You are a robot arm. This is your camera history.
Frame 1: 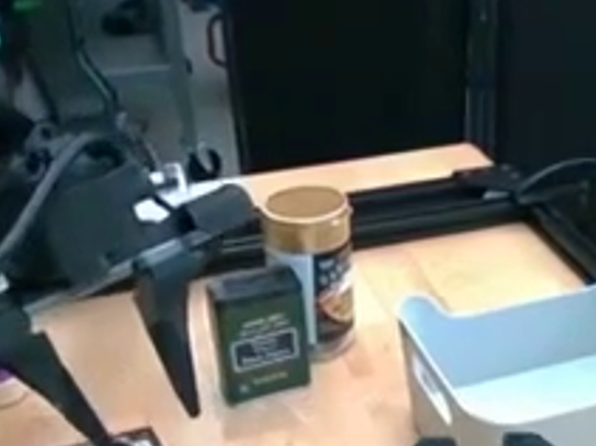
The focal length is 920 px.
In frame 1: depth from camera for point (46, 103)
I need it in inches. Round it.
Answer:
18
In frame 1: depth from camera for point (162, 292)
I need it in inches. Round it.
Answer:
17
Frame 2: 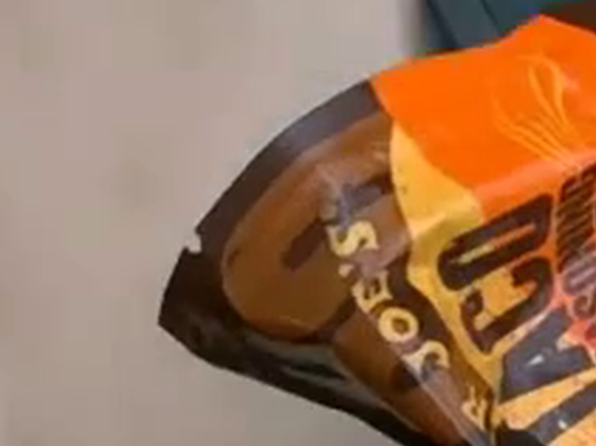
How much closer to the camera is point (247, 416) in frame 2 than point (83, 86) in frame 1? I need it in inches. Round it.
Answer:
8
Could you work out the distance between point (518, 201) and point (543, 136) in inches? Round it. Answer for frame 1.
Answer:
29
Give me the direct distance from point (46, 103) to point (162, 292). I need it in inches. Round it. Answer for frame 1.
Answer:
4
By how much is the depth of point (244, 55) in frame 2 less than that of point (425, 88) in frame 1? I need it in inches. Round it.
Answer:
49
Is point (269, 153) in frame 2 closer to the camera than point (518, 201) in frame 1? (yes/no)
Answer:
Yes
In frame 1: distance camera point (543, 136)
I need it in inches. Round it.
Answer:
58
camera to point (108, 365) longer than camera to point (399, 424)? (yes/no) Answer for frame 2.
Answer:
Yes
